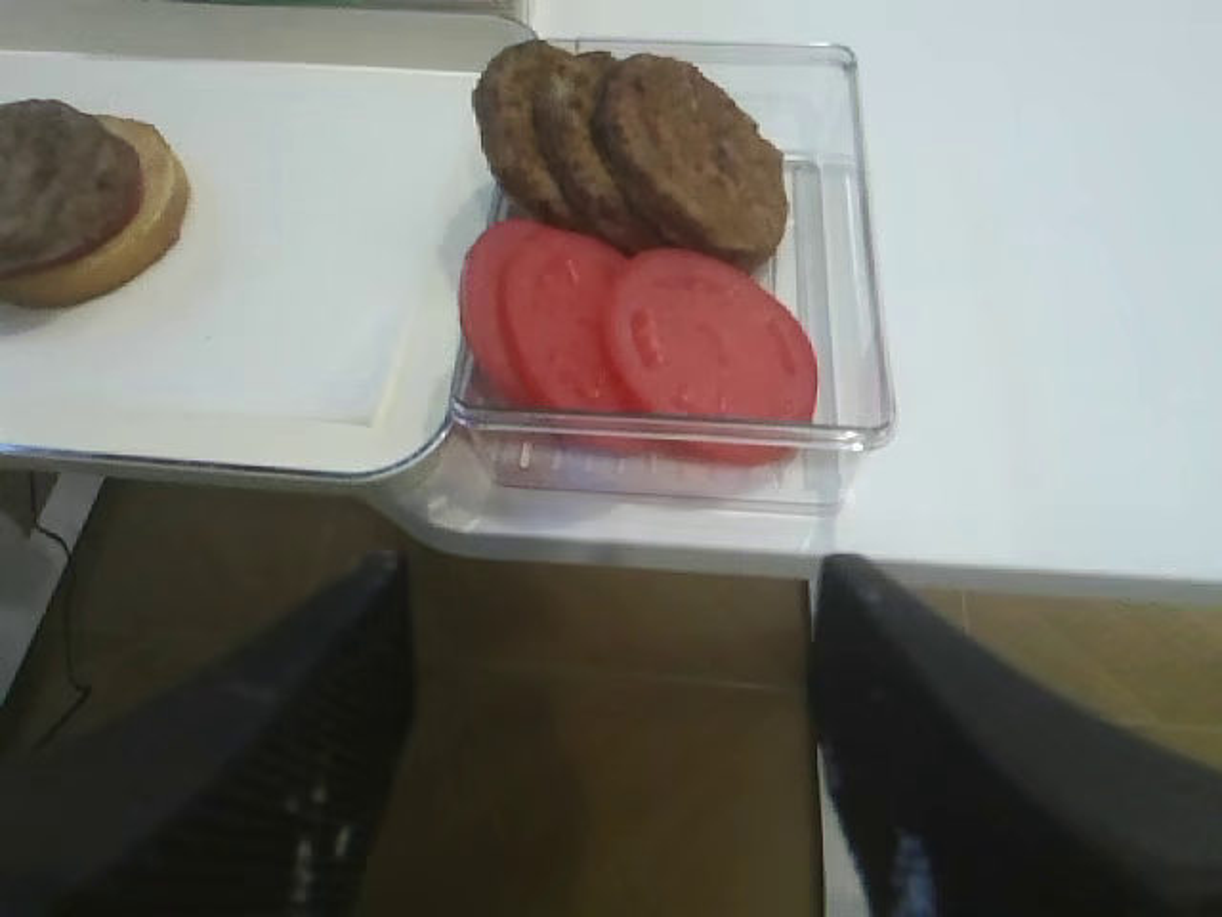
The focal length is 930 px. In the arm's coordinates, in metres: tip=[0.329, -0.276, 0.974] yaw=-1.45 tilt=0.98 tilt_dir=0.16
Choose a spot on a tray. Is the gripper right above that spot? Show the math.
Tray: at (799, 90)
Going straight down, the gripper lands at: (642, 855)
Error right in the image ≈ 0.077 m
Error up in the image ≈ 0.330 m
Image right, in the arm's axes = (cos(yaw), sin(yaw)) = (cos(-1.45), sin(-1.45)) = (0.121, -0.993)
Image up, in the arm's axes = (-sin(yaw), cos(yaw)) = (0.993, 0.121)
Move = error right * image right + error up * image up = 0.077 * (0.121, -0.993) + 0.330 * (0.993, 0.121) = (0.337, -0.037) m
Goal = tip + move = (0.329, -0.276) + (0.337, -0.037) = (0.666, -0.313) m
Distance to move = sqrt(0.337^2 + (-0.037)^2) = 0.339 m
Lined up (within 0.02 m)? 0.339 >= 0.02, so no
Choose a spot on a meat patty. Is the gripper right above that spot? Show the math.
Meat patty: at (69, 176)
Going straight down, the gripper lands at: (642, 855)
Error right in the image ≈ -0.212 m
Error up in the image ≈ 0.230 m
Image right, in the arm's axes = (cos(yaw), sin(yaw)) = (cos(-1.45), sin(-1.45)) = (0.121, -0.993)
Image up, in the arm's axes = (-sin(yaw), cos(yaw)) = (0.993, 0.121)
Move = error right * image right + error up * image up = -0.212 * (0.121, -0.993) + 0.230 * (0.993, 0.121) = (0.203, 0.238) m
Goal = tip + move = (0.329, -0.276) + (0.203, 0.238) = (0.532, -0.038) m
Distance to move = sqrt(0.203^2 + 0.238^2) = 0.313 m
Lined up (within 0.02 m)? 0.313 >= 0.02, so no
